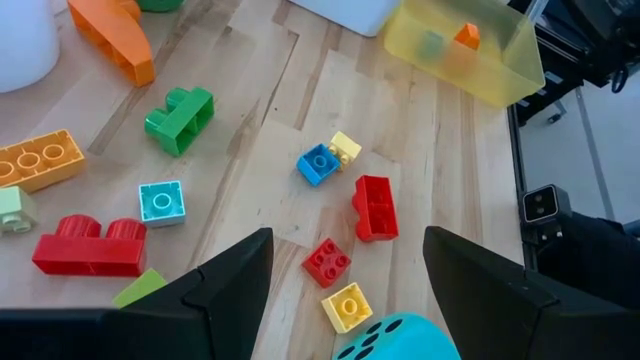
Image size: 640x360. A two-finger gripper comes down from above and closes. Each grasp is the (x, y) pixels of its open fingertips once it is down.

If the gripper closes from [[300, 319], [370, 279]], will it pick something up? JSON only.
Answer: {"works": true}

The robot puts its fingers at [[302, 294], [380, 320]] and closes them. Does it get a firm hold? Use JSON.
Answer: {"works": true}

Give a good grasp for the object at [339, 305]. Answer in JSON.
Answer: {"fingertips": [[318, 325], [365, 292]]}

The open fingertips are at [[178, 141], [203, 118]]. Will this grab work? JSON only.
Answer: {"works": false, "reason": "too_narrow"}

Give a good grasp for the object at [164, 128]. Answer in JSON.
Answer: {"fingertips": [[151, 106], [205, 137]]}

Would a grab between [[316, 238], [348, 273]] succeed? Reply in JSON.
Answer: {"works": true}

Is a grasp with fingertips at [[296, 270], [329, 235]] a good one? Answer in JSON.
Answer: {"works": true}

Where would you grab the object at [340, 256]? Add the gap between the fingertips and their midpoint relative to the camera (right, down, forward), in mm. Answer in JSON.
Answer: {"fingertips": [[309, 286], [338, 242]], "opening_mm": 53, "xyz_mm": [2, 77, 309]}

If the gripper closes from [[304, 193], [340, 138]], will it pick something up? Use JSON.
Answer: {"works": true}

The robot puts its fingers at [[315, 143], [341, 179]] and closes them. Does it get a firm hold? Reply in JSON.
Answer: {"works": true}

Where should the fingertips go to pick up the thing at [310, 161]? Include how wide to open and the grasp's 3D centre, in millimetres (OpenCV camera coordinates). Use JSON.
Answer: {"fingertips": [[310, 143], [340, 182]], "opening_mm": 55, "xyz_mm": [3, -22, 356]}

